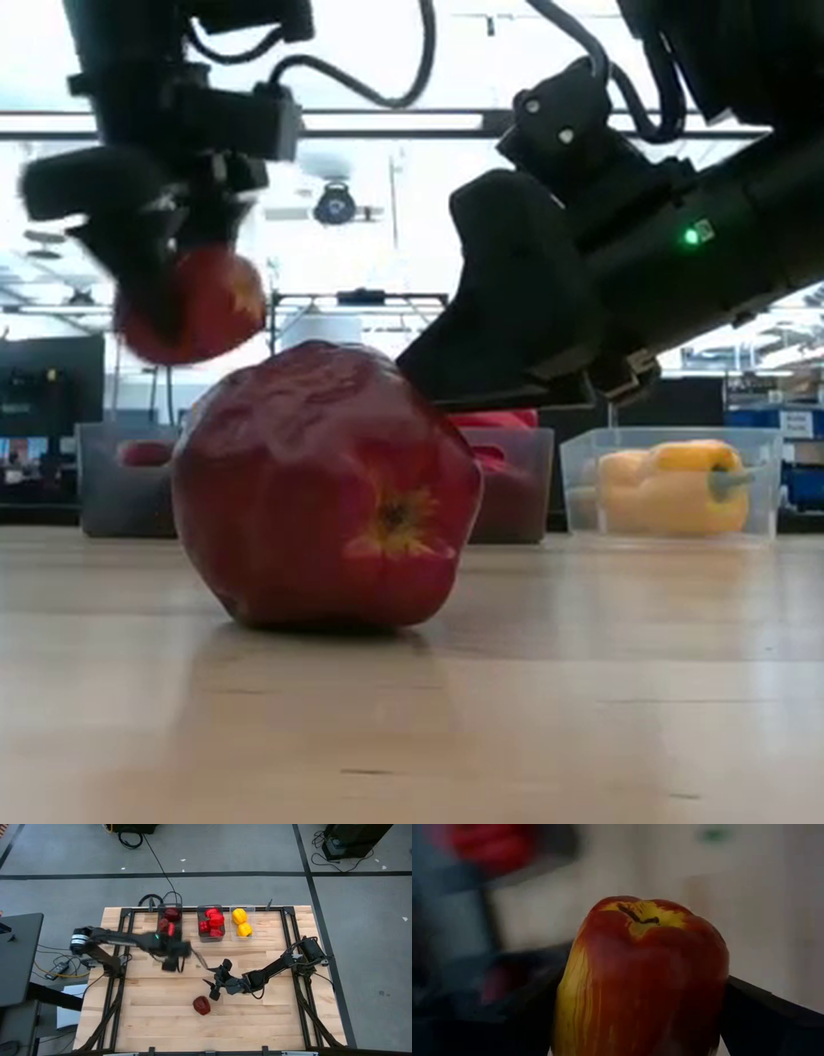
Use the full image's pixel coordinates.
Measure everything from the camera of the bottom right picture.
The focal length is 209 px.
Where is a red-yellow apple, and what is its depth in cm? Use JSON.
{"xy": [641, 978], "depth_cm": 6.5}
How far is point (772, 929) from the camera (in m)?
0.187
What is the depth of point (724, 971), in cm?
7.9
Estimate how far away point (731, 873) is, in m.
0.191
